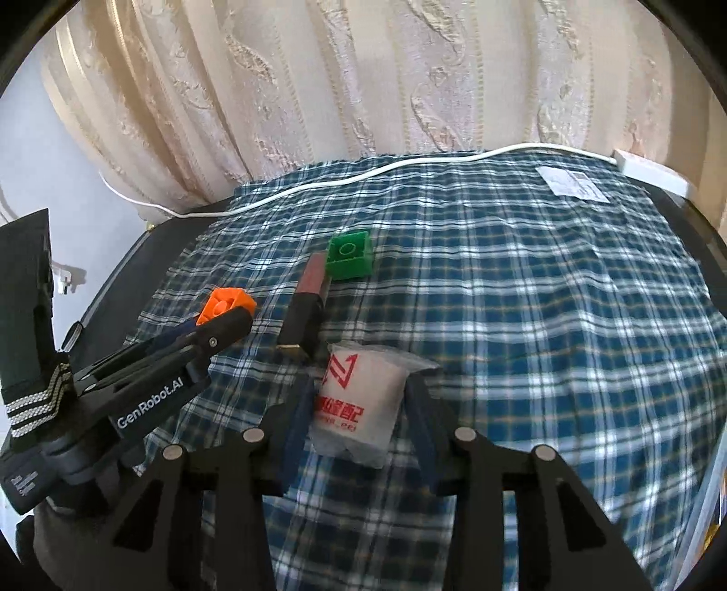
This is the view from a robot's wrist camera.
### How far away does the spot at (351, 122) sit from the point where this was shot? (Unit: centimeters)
~32.5 cm.

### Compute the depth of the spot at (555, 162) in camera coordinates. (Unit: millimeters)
~270 mm.

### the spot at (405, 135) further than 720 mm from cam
No.

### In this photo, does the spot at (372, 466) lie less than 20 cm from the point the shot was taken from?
Yes.

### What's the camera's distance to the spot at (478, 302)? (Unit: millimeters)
~173 mm.

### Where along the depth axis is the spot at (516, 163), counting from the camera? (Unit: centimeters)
~28.3 cm.

